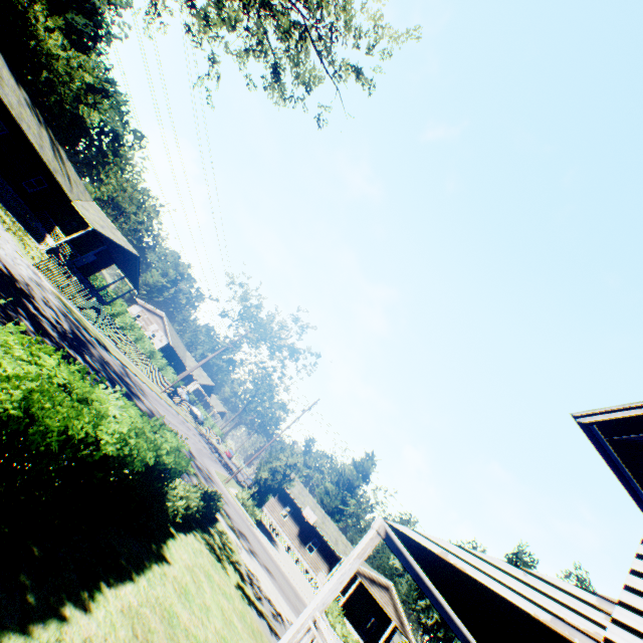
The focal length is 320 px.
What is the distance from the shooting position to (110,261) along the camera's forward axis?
131 ft

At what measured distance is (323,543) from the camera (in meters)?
40.2

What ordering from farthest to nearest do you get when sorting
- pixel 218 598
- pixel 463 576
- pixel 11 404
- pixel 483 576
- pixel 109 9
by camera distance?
pixel 109 9, pixel 218 598, pixel 463 576, pixel 483 576, pixel 11 404

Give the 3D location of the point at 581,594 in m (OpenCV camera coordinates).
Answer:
(3.54, 3.72, 4.38)

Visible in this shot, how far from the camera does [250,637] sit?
9.21 metres

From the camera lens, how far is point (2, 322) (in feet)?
28.8

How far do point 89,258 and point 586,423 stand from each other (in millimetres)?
46148

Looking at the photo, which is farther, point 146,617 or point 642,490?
point 642,490

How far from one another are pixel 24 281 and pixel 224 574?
14586 mm

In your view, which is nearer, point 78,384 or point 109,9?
point 78,384

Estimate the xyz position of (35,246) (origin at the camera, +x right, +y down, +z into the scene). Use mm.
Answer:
(-22588, -5915, 25406)

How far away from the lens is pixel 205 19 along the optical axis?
16953 millimetres

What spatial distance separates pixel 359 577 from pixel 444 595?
1342 inches

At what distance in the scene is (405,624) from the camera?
33.4 meters

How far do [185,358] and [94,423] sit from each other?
65.6 metres

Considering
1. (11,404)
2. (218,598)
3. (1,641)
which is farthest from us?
(218,598)

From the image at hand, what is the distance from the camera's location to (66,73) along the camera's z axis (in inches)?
1849

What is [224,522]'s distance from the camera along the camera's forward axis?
1669 cm

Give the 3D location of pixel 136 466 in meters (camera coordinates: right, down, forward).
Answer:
(-2.89, 2.26, 5.01)

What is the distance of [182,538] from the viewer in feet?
32.2

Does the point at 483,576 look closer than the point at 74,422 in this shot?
No

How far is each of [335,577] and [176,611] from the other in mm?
3427

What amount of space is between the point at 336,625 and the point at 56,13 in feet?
317
